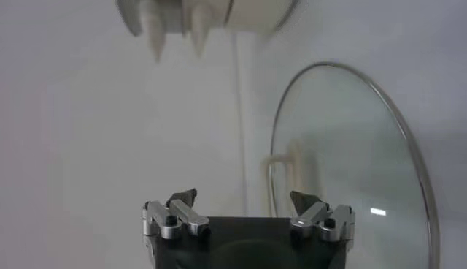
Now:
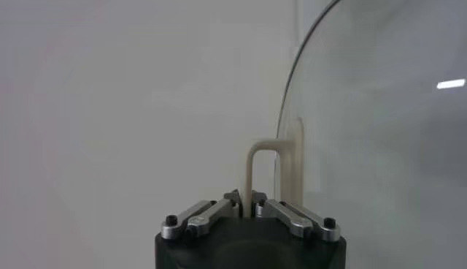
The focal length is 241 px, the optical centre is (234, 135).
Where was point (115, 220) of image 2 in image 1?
[70, 253]
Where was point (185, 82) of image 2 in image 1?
[140, 119]
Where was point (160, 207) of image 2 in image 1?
[116, 236]
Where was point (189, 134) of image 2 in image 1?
[144, 166]
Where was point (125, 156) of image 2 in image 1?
[82, 189]
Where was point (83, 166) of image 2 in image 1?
[37, 201]
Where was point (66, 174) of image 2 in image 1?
[18, 211]
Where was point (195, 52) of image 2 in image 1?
[148, 93]
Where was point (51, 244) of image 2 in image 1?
out of view
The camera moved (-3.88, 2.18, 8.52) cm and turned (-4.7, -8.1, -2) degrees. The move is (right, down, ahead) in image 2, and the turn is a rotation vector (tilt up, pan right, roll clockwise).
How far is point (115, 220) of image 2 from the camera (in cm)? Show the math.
Match in image 1: (70, 253)
Lens distortion: small
Corrected for the turn = (70, 253) rotated by (4.7, 8.1, 2) degrees = (117, 217)
Parallax in y = 217 - 220 = -3 px, too small to triangulate
Estimated depth ≈ 55.6 cm
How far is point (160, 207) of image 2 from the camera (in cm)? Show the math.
Match in image 1: (116, 236)
Lens distortion: small
Corrected for the turn = (116, 236) rotated by (4.7, 8.1, 2) degrees = (156, 205)
Parallax in x = 156 - 160 = -4 px, too small to triangulate
Estimated depth ≈ 55.7 cm
